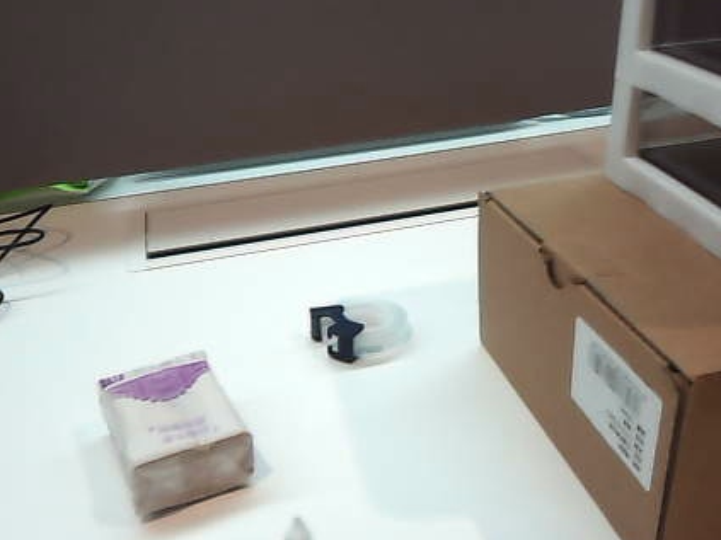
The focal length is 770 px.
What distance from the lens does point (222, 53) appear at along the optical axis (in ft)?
2.09

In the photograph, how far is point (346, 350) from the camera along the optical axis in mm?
420

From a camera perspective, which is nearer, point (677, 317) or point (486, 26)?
point (677, 317)

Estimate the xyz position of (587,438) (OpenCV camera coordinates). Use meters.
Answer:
(0.092, 0.069, 0.315)

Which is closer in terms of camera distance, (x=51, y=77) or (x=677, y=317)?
(x=677, y=317)

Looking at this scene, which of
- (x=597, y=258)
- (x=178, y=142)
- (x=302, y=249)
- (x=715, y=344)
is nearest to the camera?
(x=715, y=344)

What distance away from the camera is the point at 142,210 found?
0.65 metres

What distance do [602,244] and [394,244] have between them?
0.24 meters

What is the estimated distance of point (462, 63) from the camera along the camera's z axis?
26.98 inches

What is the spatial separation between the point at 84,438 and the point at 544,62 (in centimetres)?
51.6

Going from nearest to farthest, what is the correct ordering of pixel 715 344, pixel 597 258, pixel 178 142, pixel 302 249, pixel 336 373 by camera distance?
pixel 715 344
pixel 597 258
pixel 336 373
pixel 302 249
pixel 178 142

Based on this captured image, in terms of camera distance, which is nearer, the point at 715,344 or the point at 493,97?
the point at 715,344

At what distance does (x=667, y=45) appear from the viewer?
34.1 centimetres

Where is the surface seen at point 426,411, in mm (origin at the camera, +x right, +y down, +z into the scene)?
(33, 70, 380)

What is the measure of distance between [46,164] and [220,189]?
0.472 feet

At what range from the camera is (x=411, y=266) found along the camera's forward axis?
52.0 cm

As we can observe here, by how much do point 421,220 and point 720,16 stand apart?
0.29 m

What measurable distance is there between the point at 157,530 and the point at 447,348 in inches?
7.20

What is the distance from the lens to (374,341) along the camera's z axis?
1.416 feet

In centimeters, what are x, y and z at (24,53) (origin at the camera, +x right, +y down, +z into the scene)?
(-26.1, -16.8, 60.5)

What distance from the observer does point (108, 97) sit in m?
0.63

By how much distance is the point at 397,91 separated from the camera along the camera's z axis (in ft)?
2.24

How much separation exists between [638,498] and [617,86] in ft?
0.63
